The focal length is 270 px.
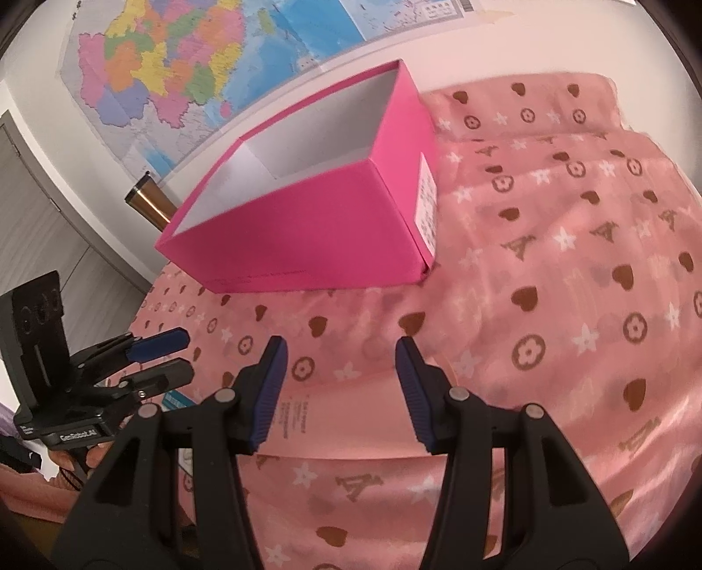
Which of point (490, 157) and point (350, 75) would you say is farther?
point (350, 75)

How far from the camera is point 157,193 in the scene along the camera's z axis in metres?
0.478

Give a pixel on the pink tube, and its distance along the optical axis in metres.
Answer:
[334,421], 0.132 metres

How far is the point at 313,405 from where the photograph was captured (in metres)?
0.143

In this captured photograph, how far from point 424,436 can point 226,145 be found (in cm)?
55.3

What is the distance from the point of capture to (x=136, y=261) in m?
1.217

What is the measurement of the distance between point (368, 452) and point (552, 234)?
18.5cm

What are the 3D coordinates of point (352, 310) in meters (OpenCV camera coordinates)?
(0.009, 0.027, 0.206)

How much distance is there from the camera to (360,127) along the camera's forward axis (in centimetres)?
33.2

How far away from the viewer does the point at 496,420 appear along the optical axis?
0.212 ft

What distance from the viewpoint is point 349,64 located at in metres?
0.282

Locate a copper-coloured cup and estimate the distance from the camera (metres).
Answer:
(147,204), 0.466 metres

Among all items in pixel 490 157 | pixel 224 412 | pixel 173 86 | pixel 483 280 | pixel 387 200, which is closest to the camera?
pixel 224 412

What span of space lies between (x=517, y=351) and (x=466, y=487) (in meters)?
0.108

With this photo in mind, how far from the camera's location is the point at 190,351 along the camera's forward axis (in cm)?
28.3

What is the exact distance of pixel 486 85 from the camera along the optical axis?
231 mm

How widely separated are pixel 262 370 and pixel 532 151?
30.1 cm

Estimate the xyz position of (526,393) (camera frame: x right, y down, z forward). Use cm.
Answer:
(9.7, 6.2, 10.6)

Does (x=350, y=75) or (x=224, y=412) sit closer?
(x=224, y=412)
